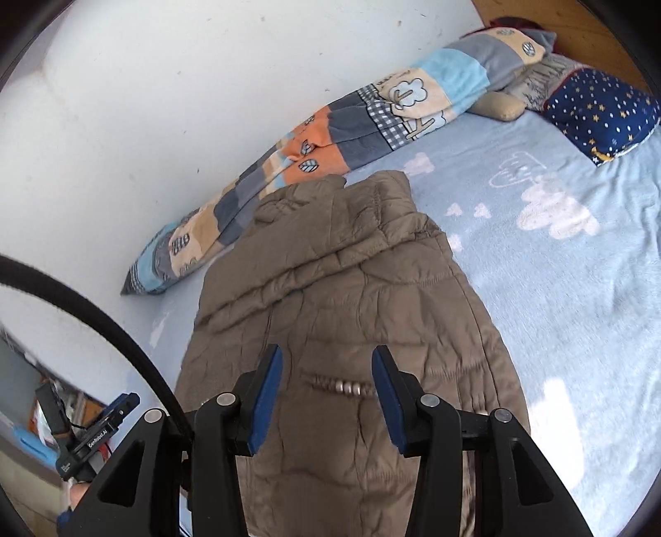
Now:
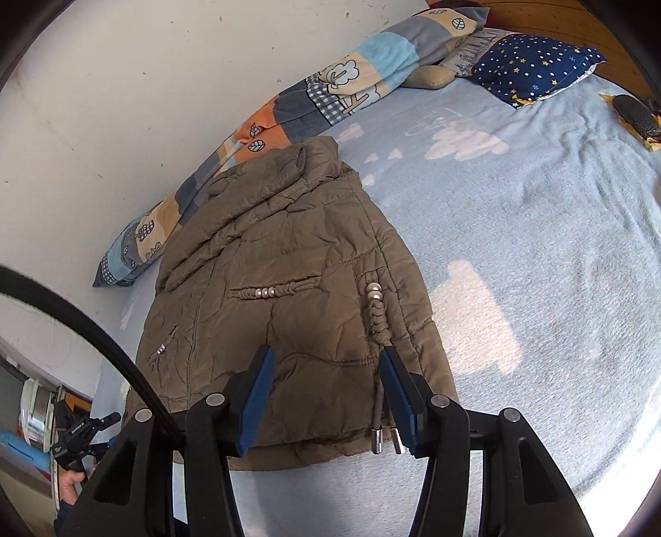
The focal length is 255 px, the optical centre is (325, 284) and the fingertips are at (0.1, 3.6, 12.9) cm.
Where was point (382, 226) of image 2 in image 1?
[491, 335]
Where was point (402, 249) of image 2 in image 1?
[511, 371]
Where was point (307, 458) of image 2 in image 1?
out of view
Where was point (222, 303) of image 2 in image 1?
[290, 383]
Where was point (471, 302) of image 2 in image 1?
[558, 426]
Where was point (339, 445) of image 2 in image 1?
out of view
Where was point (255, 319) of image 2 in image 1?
[338, 420]
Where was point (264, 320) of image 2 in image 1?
[350, 425]
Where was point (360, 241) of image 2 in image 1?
[467, 351]
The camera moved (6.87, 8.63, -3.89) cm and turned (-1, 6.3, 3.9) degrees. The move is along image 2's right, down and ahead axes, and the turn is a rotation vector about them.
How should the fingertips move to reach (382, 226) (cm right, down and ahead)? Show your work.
In image 1: (491, 335)
Lens distortion: too large to triangulate
Depth ≈ 23.5 cm
Right of the camera ≈ 5.4 cm
Down from the camera ≈ -5.6 cm
From the fingertips = (right, down, depth) - fingertips = (5.4, -5.6, 23.5) - (0.1, 3.6, 12.9) = (5.3, -9.2, 10.6) cm
Between the fingers? no
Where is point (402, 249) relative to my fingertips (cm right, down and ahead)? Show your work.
In image 1: (511, 371)
Lens distortion: too large to triangulate
Depth ≈ 21.0 cm
Right of the camera ≈ 6.5 cm
Down from the camera ≈ -3.0 cm
From the fingertips = (right, down, depth) - fingertips = (6.5, -3.0, 21.0) - (0.1, 3.6, 12.9) = (6.4, -6.6, 8.1) cm
Between the fingers? no
